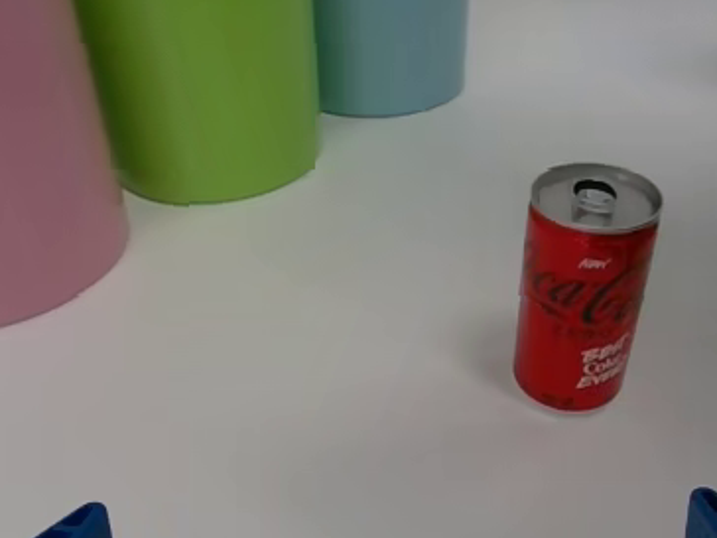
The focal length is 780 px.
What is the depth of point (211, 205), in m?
0.509
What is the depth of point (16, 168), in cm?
37.4
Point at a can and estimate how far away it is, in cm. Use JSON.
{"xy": [587, 286], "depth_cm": 30.6}
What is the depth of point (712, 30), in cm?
74.0
